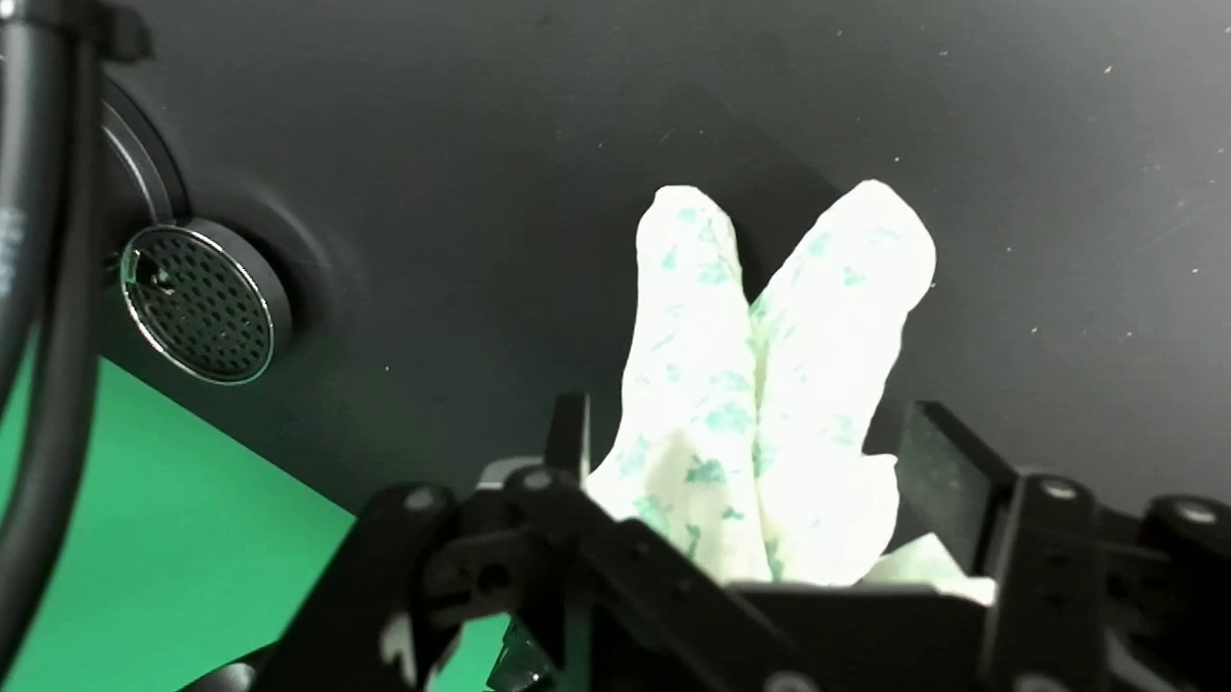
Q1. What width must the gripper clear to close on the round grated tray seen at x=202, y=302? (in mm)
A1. 90 millimetres

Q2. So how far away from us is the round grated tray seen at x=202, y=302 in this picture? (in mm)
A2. 369 millimetres

